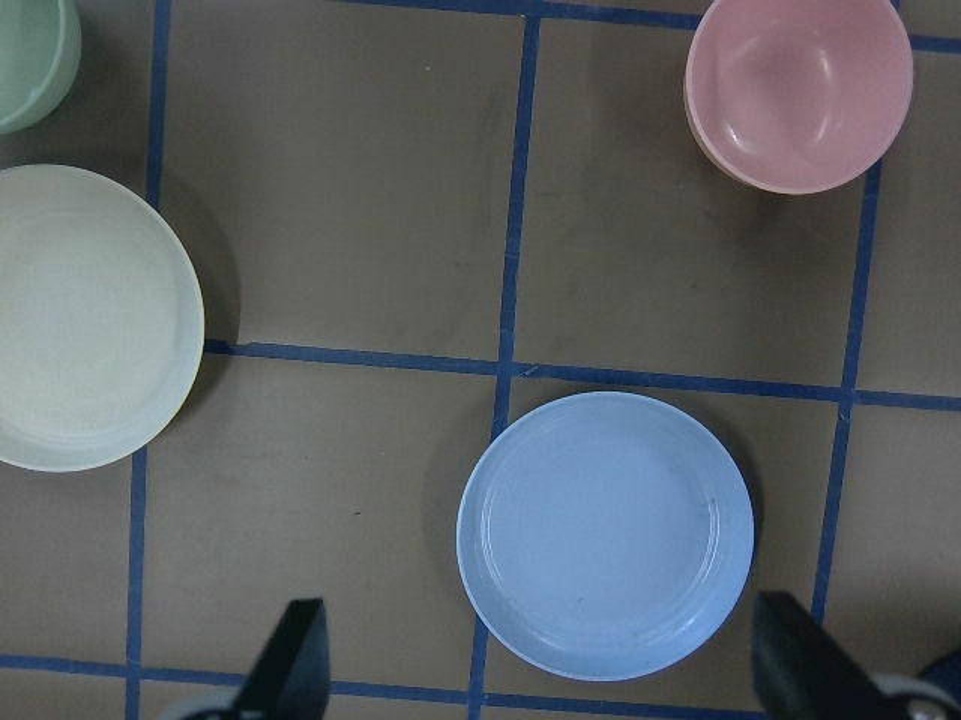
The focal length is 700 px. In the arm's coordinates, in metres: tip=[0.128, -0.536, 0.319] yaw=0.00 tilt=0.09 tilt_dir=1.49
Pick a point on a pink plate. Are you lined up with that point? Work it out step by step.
Pink plate: at (796, 83)
Going straight down, the gripper lands at: (500, 434)
Gap right in the image: about 0.201 m
Gap up in the image: about 0.228 m
Image right, in the arm's axes = (cos(yaw), sin(yaw)) = (cos(0.00), sin(0.00)) = (1.000, 0.000)
Image up, in the arm's axes = (-sin(yaw), cos(yaw)) = (0.000, 1.000)
Move = gap right * image right + gap up * image up = 0.201 * (1.000, 0.000) + 0.228 * (0.000, 1.000) = (0.201, 0.228) m
Target = tip + move = (0.128, -0.536) + (0.201, 0.228) = (0.329, -0.308) m
Length of the move = sqrt(0.201^2 + 0.228^2) = 0.304 m
Lined up (within 0.02 m)? 0.304 >= 0.02, so no
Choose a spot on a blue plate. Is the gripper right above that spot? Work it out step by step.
Blue plate: at (605, 518)
Going straight down, the gripper lands at: (500, 434)
Gap right in the image: about 0.073 m
Gap up in the image: about -0.065 m
Image right, in the arm's axes = (cos(yaw), sin(yaw)) = (cos(0.00), sin(0.00)) = (1.000, 0.000)
Image up, in the arm's axes = (-sin(yaw), cos(yaw)) = (0.000, 1.000)
Move = gap right * image right + gap up * image up = 0.073 * (1.000, 0.000) + (-0.065) * (0.000, 1.000) = (0.073, -0.065) m
Target = tip + move = (0.128, -0.536) + (0.073, -0.065) = (0.201, -0.601) m
Length of the move = sqrt(0.073^2 + (-0.065)^2) = 0.098 m
Lined up (within 0.02 m)? 0.098 >= 0.02, so no
